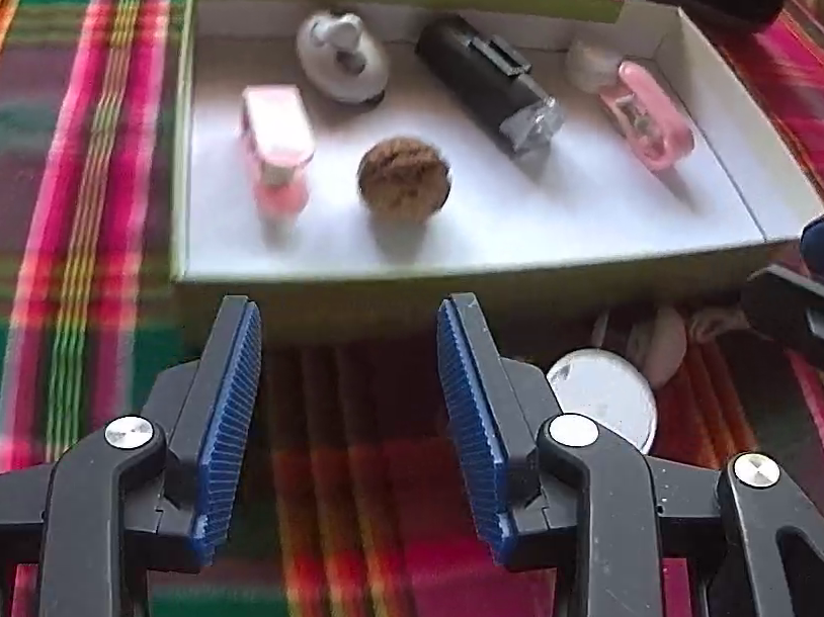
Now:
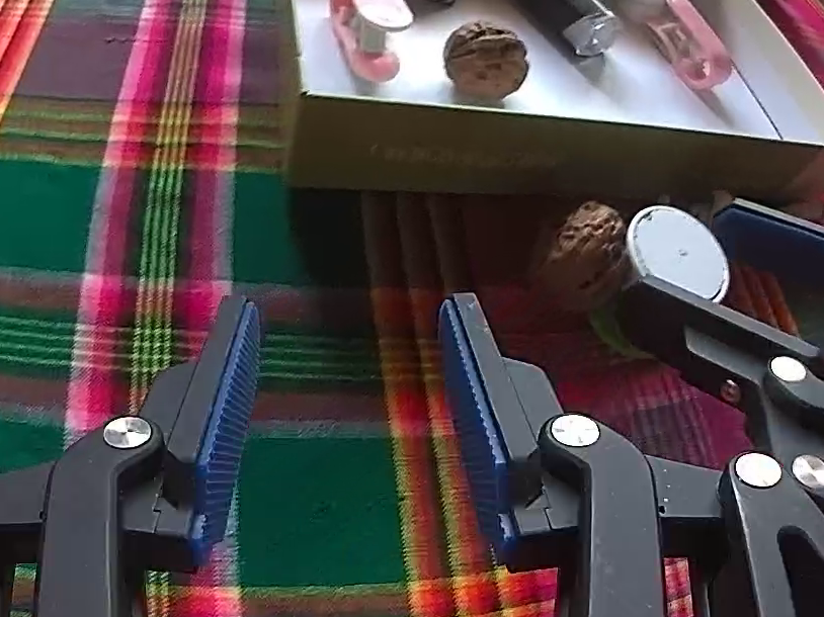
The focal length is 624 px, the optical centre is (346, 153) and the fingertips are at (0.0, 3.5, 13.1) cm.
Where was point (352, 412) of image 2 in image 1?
[249, 577]
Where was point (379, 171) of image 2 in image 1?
[275, 331]
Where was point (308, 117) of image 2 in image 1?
[186, 293]
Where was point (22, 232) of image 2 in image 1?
out of view
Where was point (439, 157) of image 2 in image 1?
[338, 314]
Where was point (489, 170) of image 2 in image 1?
[395, 320]
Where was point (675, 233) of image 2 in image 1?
[597, 384]
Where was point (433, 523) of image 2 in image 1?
out of view
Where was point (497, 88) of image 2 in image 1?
[414, 214]
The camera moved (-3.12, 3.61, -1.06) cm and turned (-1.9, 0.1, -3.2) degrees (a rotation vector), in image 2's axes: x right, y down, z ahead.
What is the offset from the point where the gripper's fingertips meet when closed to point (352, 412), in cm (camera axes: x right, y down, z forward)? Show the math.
Same point in image 1: (249, 577)
Lens distortion: too large to triangulate
Depth ≈ 14.0 cm
Right of the camera ≈ 0.2 cm
Down from the camera ≈ 6.2 cm
Offset = (right, down, depth) − fingertips = (0.2, 6.2, 14.0) − (0.0, 3.5, 13.1) = (0.2, 2.7, 0.9) cm
Between the fingers? no
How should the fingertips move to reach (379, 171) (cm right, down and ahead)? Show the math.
Same point in image 1: (275, 331)
Lens distortion: small
Without the rotation = (275, 331) rotated by (1.9, -0.1, 3.2) degrees = (265, 305)
Parallax in y = 305 − 171 = 134 px
Pixels from centre = 305 − 153 = 152 px
Depth = (focal length × move down − pixels from centre × move ahead) ÷ parallax = (624 × 3.61 − 152 × (-1.06)) ÷ 134 = (2252.64 − (-161.12)) ÷ 134 = 2413.76 ÷ 134 = 18.0 cm
Right of the camera = (x − centre x) × depth ÷ focal length = (379 − 346) × 18.0 ÷ 624 = 1.0 cm
Down from the camera = (y − centre y) × depth ÷ focal length = (171 − 153) × 18.0 ÷ 624 = 0.5 cm
Offset = (right, down, depth) − fingertips = (1.0, 0.5, 18.0) − (0.0, 3.5, 13.1) = (1.0, -3.0, 4.9) cm
Between the fingers? no
